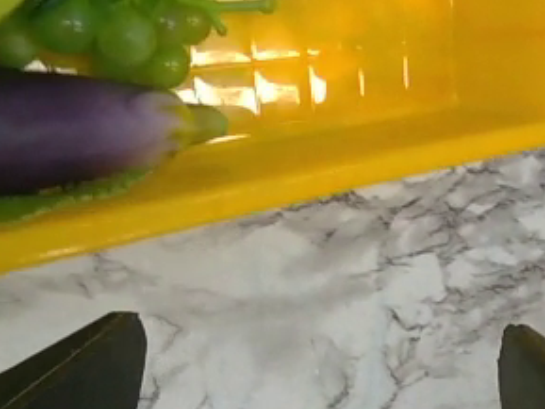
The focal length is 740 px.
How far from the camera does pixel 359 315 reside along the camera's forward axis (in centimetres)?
36.4

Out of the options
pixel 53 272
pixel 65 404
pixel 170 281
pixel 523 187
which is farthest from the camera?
pixel 523 187

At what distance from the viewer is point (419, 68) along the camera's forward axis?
360mm

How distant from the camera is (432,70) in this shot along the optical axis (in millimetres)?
364

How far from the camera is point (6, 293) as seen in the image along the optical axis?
274 millimetres

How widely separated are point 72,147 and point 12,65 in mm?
30

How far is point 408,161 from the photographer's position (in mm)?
284

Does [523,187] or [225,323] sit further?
[523,187]

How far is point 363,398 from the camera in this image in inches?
14.69

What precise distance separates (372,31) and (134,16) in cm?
13.4

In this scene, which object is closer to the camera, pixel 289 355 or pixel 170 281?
pixel 170 281

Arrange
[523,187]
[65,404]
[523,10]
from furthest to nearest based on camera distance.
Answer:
[523,187], [523,10], [65,404]

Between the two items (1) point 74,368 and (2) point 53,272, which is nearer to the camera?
(1) point 74,368

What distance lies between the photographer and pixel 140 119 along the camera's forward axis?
257 millimetres

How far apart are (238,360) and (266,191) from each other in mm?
108

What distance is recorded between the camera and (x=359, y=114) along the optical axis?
34.4cm

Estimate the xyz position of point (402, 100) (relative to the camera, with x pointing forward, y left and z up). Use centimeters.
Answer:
(35.7, -6.3, 5.0)

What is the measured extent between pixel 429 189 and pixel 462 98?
49mm

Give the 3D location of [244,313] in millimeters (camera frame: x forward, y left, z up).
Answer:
(328, 12, -49)

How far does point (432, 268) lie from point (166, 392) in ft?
0.512

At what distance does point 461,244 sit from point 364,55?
0.122m

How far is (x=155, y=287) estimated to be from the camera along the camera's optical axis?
0.999 feet

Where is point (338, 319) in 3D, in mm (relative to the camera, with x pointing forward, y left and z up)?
(357, -33, -56)
